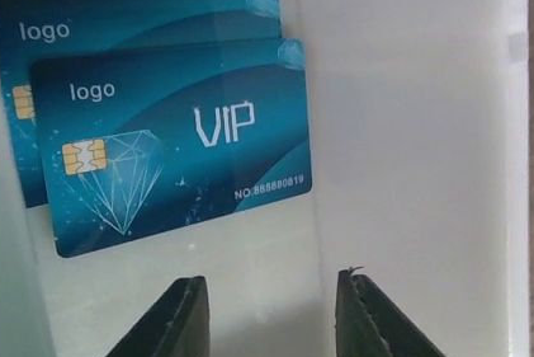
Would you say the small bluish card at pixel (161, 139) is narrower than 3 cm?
no
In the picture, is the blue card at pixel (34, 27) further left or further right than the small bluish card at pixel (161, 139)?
left
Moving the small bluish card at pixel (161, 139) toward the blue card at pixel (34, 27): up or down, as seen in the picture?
up
